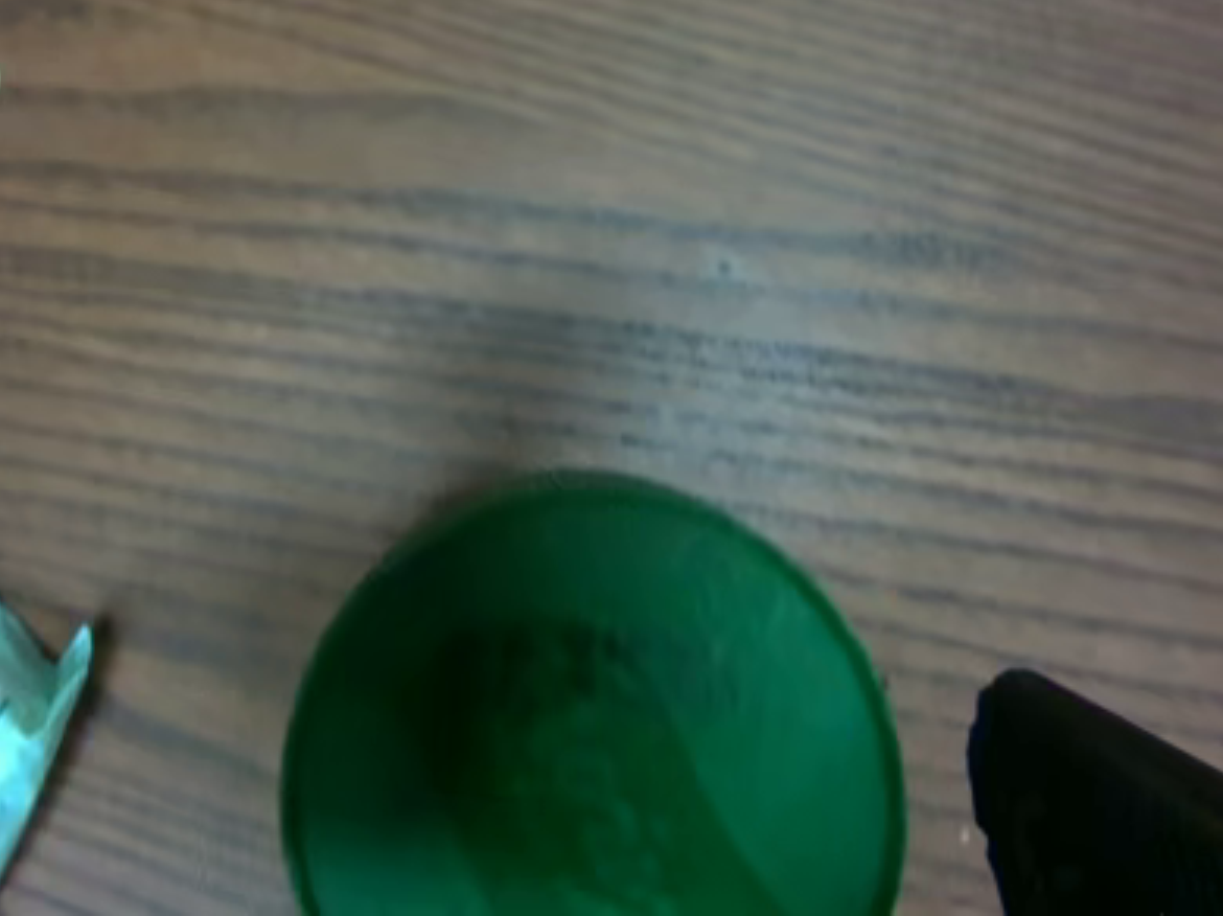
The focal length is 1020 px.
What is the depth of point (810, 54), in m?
0.199
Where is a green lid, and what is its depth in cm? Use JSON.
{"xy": [591, 738], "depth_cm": 10.6}
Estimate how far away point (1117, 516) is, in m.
0.186
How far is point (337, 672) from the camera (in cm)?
10.7
